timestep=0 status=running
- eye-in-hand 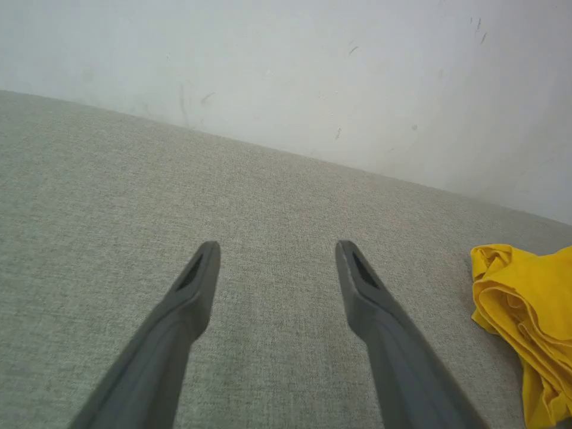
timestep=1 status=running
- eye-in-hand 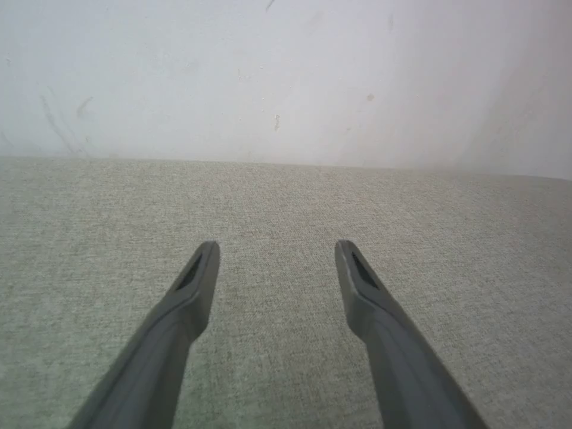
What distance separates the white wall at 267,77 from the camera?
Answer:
355 mm
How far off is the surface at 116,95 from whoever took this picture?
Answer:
333 mm
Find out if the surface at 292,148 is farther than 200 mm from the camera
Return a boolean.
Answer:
true
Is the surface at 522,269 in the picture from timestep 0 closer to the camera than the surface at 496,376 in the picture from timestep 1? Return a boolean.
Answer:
false
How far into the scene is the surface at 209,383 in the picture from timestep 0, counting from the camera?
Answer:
146 mm
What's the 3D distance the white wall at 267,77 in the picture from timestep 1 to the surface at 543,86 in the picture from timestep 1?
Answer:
452 mm
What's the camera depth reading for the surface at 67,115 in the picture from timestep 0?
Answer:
317 mm
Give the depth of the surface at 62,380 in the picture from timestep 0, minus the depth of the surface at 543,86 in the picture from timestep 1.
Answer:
-321 mm
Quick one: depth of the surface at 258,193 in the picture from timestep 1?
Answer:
224 mm
